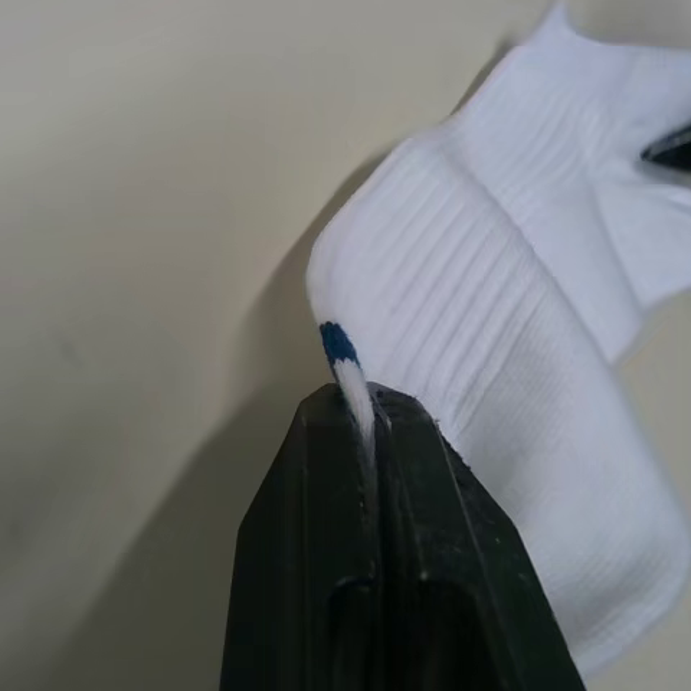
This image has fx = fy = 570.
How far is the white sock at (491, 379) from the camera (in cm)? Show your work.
Real span ≈ 9.5 cm
Opposite edges: (350, 200), (670, 605)
Span in the image = √((670 − 350)² + (605 − 200)²) = 516 px
Depth = focal length × real span ÷ span in the image = 570 × 9.5 ÷ 516 = 10.5 cm
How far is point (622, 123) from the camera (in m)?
0.171
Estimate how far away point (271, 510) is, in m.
0.065
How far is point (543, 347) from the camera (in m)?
0.113
